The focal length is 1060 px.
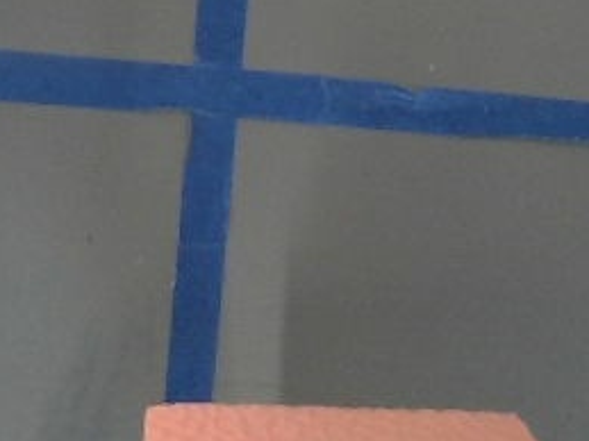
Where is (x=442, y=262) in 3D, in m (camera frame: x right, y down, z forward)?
(0.031, 0.009, 0.221)

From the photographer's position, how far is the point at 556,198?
223mm

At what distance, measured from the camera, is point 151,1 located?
21.0 centimetres

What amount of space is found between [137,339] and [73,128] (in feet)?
0.147

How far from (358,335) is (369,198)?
0.094ft

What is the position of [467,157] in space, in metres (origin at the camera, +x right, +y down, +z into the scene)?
(0.036, -0.013, 0.220)

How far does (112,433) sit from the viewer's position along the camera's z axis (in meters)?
0.217

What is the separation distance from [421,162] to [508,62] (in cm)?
2.7

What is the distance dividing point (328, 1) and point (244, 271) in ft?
0.188

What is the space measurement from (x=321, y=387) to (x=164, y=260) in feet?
0.139

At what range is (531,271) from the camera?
0.734 ft

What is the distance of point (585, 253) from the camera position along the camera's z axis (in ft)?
0.737

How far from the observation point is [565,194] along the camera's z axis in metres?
0.223

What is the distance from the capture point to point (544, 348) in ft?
0.740

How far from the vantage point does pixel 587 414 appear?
0.228 m

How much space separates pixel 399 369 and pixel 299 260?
3.2 cm

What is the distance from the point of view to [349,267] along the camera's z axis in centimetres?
21.9

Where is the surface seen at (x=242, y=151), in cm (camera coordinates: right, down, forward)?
(-1.1, -1.4, 21.5)
